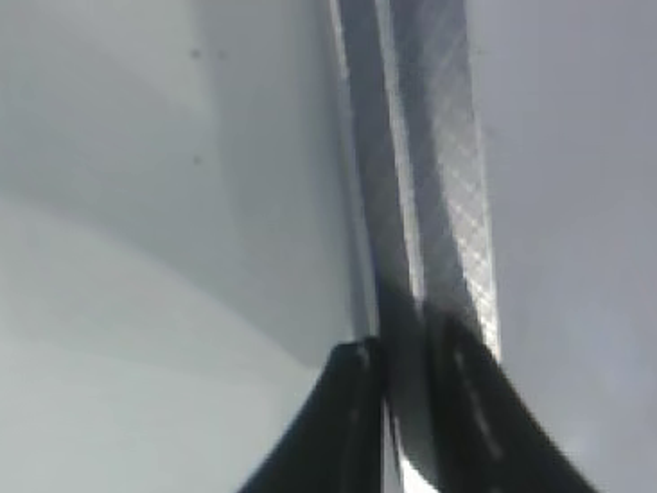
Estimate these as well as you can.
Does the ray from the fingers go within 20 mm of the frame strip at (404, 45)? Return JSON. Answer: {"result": false}
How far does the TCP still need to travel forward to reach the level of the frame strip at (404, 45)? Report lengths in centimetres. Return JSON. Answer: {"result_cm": 0.9}
